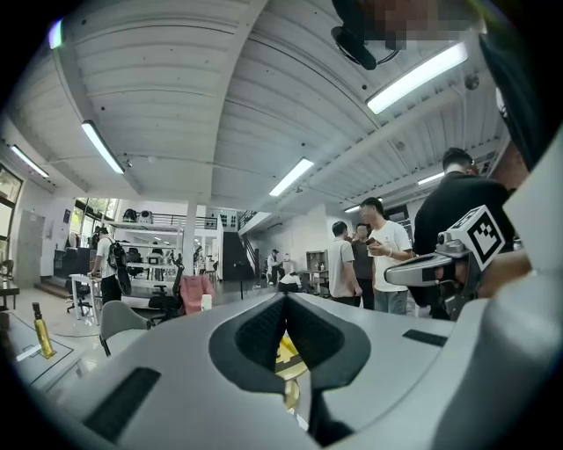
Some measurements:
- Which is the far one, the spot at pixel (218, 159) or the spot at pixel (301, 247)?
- the spot at pixel (301, 247)
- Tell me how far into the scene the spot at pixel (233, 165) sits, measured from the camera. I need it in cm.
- roughly 224 cm
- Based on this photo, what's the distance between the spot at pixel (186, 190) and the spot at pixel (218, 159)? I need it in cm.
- roughly 160 cm
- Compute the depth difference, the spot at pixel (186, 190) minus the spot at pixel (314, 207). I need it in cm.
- roughly -144 cm
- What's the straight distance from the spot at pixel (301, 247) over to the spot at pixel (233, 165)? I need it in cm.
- roughly 345 cm
